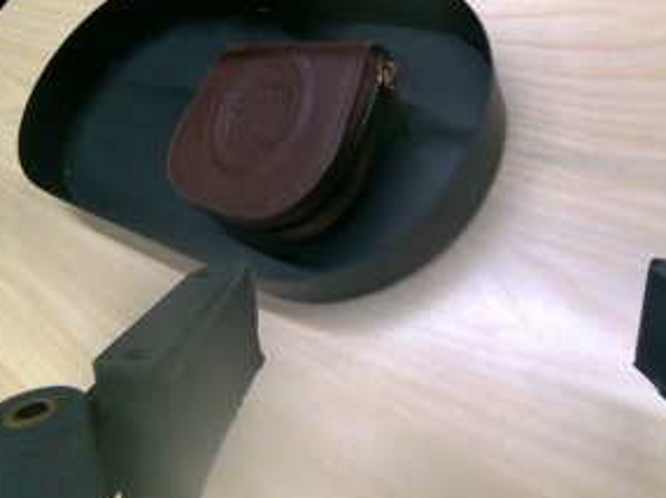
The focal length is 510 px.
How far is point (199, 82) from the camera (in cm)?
29.9
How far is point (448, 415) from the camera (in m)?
0.175
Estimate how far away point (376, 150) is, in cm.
22.9
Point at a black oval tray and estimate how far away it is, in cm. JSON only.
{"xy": [126, 70], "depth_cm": 33.4}
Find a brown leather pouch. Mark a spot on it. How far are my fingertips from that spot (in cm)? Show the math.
Where the fingertips would meet: pixel (442, 282), depth: about 11.2 cm
Brown leather pouch: pixel (292, 112), depth: about 20.7 cm
Forward = object depth - fingertip depth = 20.7 - 11.2 = 9.5 cm
Right of the fingertips: about -5.4 cm
Down from the fingertips: about -6.4 cm
Straight-line distance = sqrt(forward^2 + right^2 + down^2) = sqrt(9.5^2 + (-5.4)^2 + (-6.4)^2) = 12.7 cm
